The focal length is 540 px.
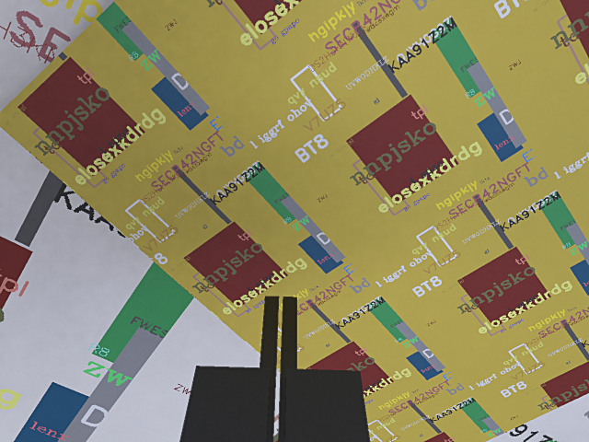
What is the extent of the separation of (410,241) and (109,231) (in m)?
0.107

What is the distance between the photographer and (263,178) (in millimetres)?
174

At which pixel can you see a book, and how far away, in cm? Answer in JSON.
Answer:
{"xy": [351, 185], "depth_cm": 17.6}

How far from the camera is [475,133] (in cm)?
16.8

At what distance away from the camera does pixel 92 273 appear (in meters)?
0.203

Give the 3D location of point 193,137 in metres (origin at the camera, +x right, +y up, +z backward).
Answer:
(-0.031, 0.026, -0.167)

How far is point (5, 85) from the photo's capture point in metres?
0.167

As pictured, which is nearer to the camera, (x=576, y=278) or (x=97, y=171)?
(x=97, y=171)

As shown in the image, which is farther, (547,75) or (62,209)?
(62,209)

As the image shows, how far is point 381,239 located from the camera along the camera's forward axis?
18.8 centimetres

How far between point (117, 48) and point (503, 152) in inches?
4.76

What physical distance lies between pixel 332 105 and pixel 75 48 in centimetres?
7.5

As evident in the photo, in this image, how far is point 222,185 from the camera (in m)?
0.175

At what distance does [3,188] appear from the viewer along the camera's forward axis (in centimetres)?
18.5

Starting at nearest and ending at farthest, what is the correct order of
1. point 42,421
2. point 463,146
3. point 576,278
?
point 463,146
point 576,278
point 42,421

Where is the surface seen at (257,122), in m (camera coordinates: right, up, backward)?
(-0.011, 0.030, -0.165)

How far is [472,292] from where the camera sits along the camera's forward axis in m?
0.200
